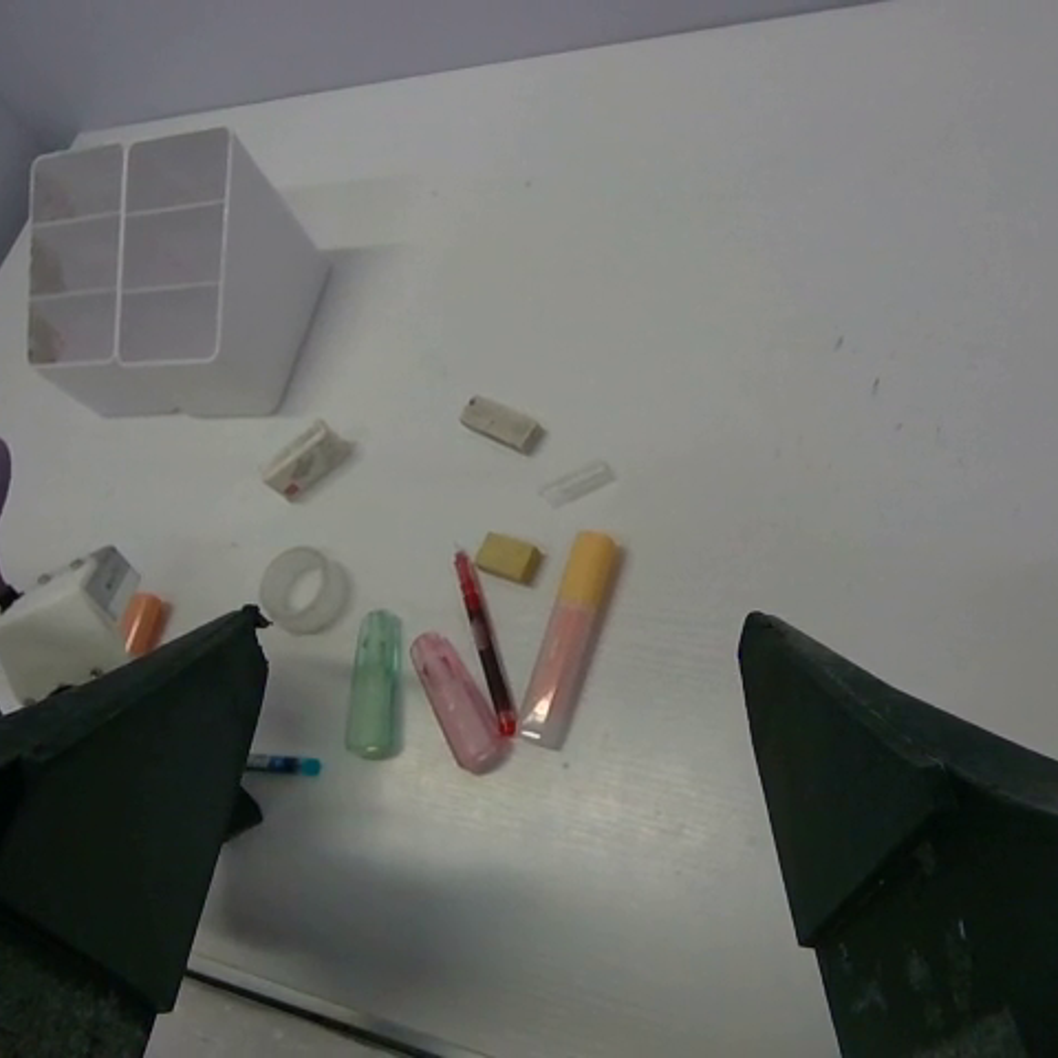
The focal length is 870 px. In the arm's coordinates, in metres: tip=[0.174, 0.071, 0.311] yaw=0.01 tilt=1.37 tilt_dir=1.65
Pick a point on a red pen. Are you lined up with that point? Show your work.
Red pen: at (472, 594)
Going straight down, the gripper lands at: (751, 851)
Error right in the image: about -0.141 m
Error up in the image: about 0.145 m
Image right, in the arm's axes = (cos(yaw), sin(yaw)) = (cos(0.01), sin(0.01)) = (1.000, 0.010)
Image up, in the arm's axes = (-sin(yaw), cos(yaw)) = (-0.010, 1.000)
Move = error right * image right + error up * image up = -0.141 * (1.000, 0.010) + 0.145 * (-0.010, 1.000) = (-0.142, 0.144) m
Goal = tip + move = (0.174, 0.071) + (-0.142, 0.144) = (0.032, 0.215) m
Length of the move = sqrt((-0.142)^2 + 0.144^2) = 0.202 m
Lined up (within 0.02 m)? 0.202 >= 0.02, so no
